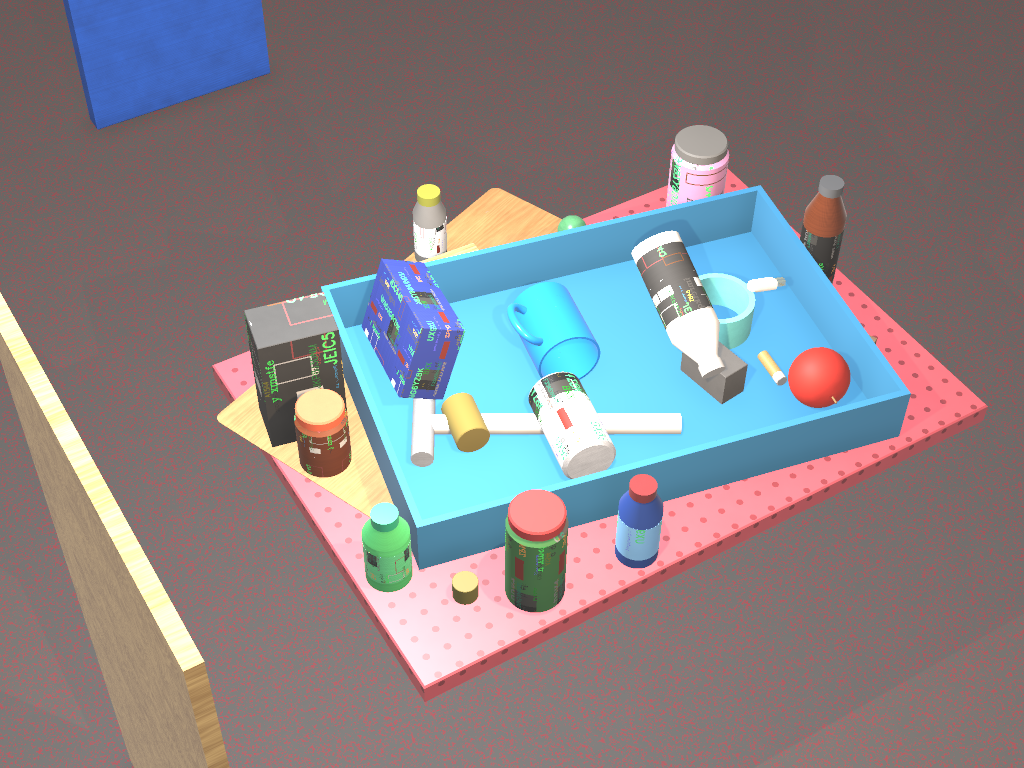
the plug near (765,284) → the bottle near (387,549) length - 0.6 metres
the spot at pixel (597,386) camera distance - 1.9 metres
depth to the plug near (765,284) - 2.0 metres
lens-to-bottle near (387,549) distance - 1.7 metres
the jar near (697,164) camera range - 2.0 metres
